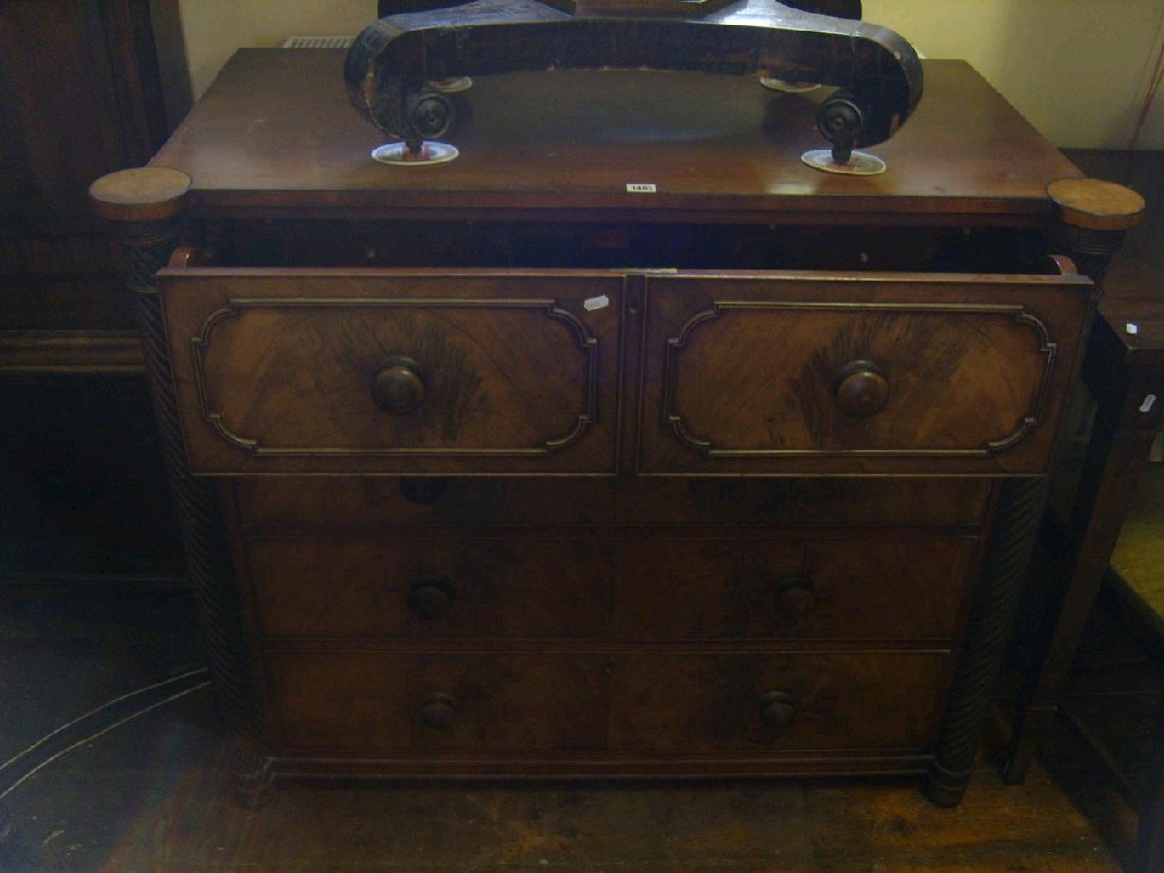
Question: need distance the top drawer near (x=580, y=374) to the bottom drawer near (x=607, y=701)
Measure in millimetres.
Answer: 637 millimetres

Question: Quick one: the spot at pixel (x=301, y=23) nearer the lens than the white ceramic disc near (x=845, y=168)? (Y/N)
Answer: N

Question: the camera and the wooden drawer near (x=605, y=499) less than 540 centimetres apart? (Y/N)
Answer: Y

